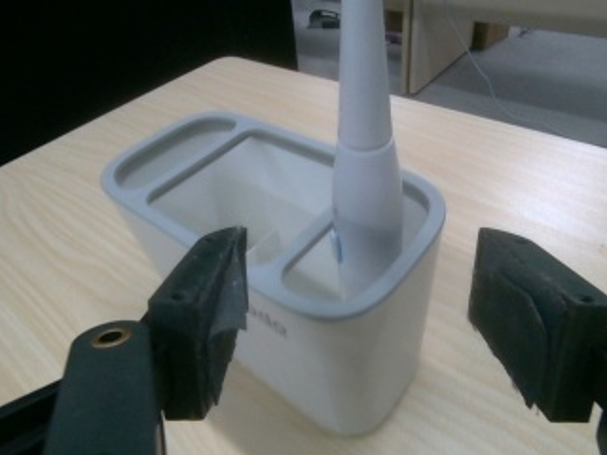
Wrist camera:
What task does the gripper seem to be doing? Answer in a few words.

Handling items in a holder

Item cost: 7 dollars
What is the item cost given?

The item cost given is 7 dollars.

More than 10 centimetres between the camera and the point at (285, 198)? Yes or no?

Yes.

How far away does the point at (2, 345) sit from the point where this was shot (cm)? Round it. Say it as you would aloud.

Twenty-seven centimetres.

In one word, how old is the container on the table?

Unknown

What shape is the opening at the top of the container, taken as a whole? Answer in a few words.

A rounded rectangle

